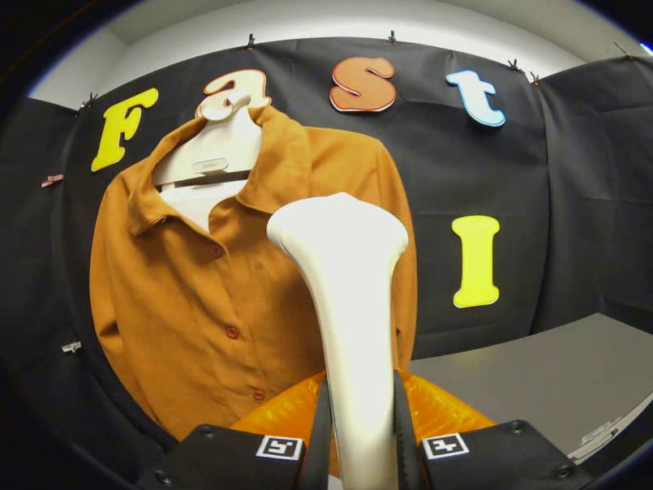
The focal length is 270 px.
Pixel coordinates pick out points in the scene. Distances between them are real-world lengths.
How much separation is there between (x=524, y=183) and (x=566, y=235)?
11.03 inches

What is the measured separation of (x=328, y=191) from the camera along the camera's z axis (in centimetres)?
26.3

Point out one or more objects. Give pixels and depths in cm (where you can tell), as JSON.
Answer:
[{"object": "white garment steamer", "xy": [358, 337], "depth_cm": 11.4}, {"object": "white hanger", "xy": [213, 155]}, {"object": "grey tabletop", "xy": [552, 378], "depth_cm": 23.4}, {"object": "black booth wall", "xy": [601, 199]}, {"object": "rust-orange button-up shirt", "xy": [180, 304], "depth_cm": 26.5}]

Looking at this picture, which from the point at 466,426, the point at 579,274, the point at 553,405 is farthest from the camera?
the point at 579,274

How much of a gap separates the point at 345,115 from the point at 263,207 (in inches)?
22.78

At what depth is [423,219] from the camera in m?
0.708

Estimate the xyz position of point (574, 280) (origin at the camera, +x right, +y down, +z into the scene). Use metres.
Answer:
(0.892, 0.133, 0.640)

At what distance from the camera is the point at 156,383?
252mm

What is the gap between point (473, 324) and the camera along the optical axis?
2.439ft

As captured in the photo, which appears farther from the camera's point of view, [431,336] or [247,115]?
[431,336]

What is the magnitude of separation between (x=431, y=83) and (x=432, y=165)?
342 millimetres

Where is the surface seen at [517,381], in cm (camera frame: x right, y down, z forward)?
(26.9, 22.7, 26.0)

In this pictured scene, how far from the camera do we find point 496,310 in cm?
74.1

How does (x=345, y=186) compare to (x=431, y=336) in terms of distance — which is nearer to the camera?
(x=345, y=186)

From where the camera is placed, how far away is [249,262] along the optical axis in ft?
0.865

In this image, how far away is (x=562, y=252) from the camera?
68.1cm

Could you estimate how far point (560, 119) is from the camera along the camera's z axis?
2.041ft

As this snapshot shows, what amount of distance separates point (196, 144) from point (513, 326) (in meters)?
1.083
